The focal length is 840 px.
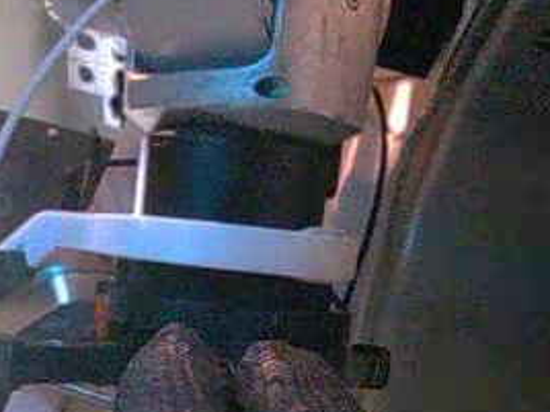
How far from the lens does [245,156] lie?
0.691 ft

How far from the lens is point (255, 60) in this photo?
209mm

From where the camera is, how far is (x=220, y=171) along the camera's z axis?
8.23 inches

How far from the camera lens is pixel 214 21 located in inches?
8.26

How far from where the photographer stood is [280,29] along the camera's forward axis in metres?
0.206

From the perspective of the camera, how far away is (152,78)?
21.8 centimetres

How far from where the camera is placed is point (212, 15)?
0.688ft

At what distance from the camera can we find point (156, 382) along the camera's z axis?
3.11 inches

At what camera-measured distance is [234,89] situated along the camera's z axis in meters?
0.206
